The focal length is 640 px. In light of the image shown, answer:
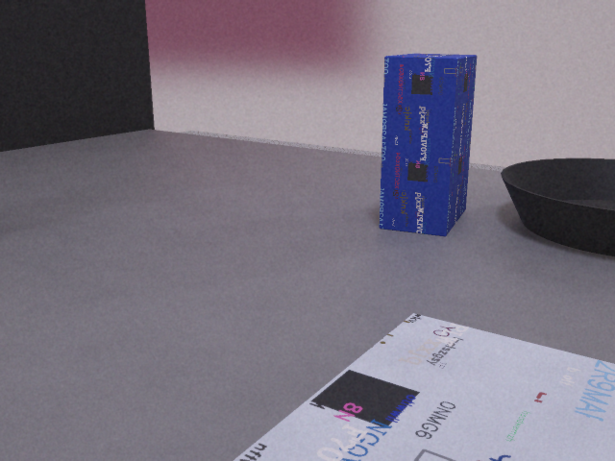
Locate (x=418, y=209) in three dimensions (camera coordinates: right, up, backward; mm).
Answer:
(101, 19, -574)

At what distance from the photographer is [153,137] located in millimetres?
1103

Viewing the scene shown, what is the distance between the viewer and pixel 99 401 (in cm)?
32.0

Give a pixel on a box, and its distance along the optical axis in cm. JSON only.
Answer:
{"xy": [426, 141], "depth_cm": 55.4}

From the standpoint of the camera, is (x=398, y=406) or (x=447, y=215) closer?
(x=398, y=406)

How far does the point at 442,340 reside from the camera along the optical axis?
313 mm

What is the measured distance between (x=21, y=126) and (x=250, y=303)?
715 mm

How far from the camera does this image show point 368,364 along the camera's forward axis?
291 mm

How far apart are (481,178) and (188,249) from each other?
0.42 m

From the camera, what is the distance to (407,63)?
54.2 centimetres

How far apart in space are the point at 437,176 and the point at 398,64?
4.03 inches

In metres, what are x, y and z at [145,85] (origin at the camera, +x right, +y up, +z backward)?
(-0.293, 0.263, -1.175)

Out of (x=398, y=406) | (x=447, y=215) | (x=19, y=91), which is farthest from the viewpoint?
(x=19, y=91)

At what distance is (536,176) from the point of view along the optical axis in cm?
67.5

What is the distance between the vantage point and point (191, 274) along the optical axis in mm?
486

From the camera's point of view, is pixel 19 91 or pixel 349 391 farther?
pixel 19 91

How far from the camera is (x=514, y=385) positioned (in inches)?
10.70

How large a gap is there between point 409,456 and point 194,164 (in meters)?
0.70
